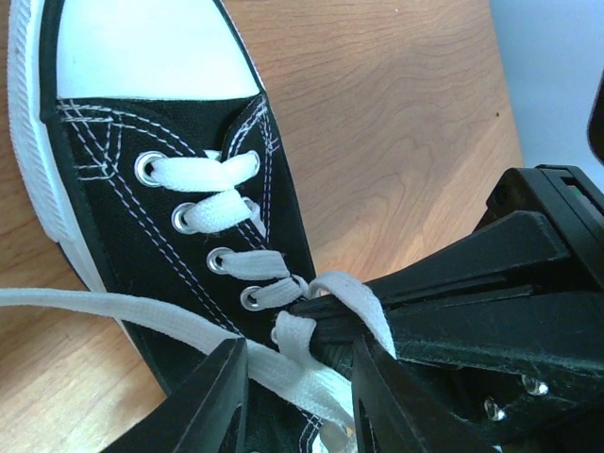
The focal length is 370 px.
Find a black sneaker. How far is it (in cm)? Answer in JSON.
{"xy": [147, 143], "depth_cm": 9.7}
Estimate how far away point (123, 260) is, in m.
0.101
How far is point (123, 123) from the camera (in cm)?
9.4
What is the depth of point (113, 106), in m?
0.093
